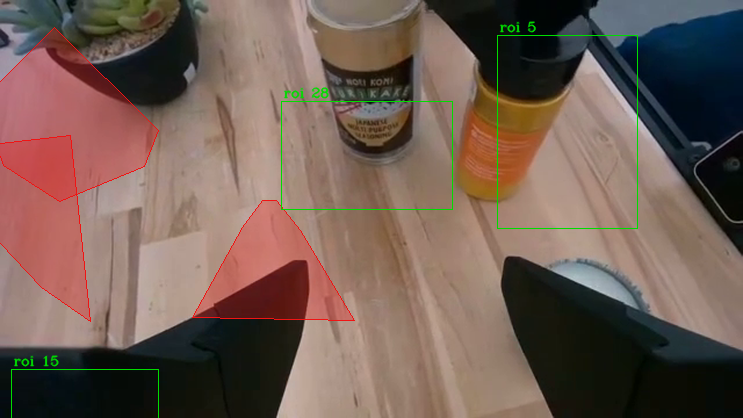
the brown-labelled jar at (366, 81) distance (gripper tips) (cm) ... 12.6
